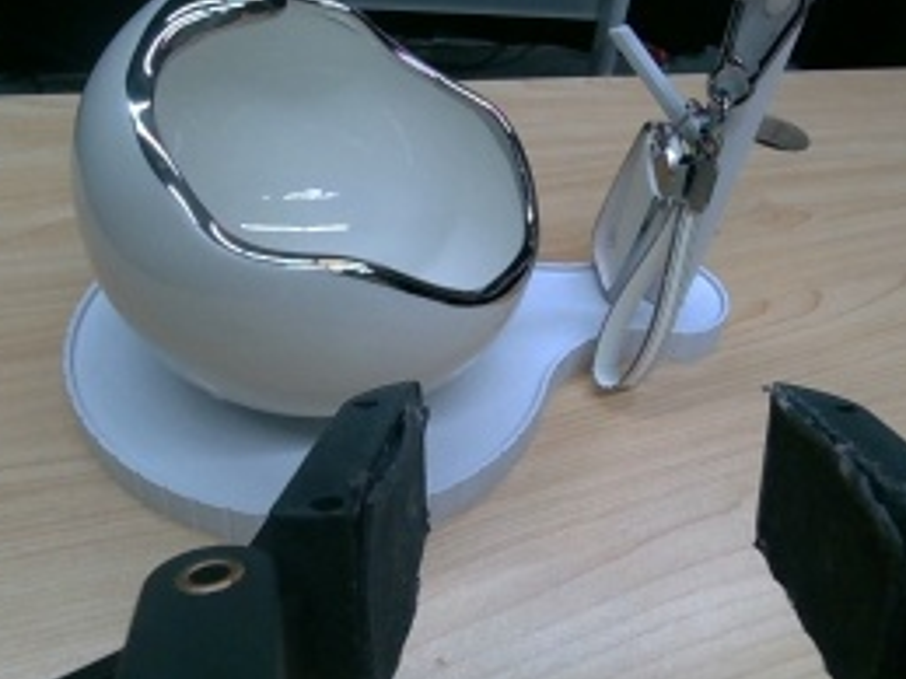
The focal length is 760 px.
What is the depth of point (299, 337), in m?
0.19
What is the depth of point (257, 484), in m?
0.23
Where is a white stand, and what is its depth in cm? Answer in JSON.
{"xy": [204, 456], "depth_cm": 23.3}
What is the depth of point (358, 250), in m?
0.28
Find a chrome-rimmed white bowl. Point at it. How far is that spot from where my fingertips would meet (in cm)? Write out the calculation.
Where the fingertips would meet: at (586, 450), depth ~ 11.4 cm
Chrome-rimmed white bowl: at (306, 197), depth ~ 27.1 cm
Forward = object depth - fingertip depth = 27.1 - 11.4 = 15.7 cm
Right of the fingertips ~ -8.7 cm
Down from the fingertips ~ -8.0 cm
Distance = sqrt(forward**2 + right**2 + down**2) = sqrt(15.7**2 + (-8.7)**2 + (-8.0)**2) = 19.7 cm
